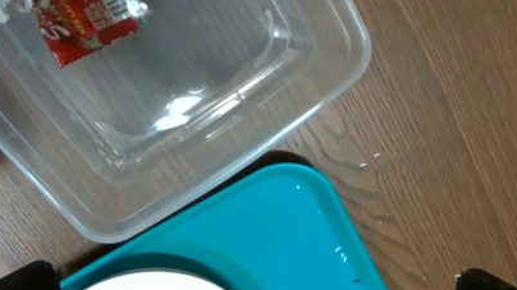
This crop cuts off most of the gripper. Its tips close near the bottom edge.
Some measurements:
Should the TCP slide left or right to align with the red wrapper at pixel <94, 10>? left
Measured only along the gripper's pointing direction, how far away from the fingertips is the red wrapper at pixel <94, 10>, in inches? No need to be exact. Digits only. 8
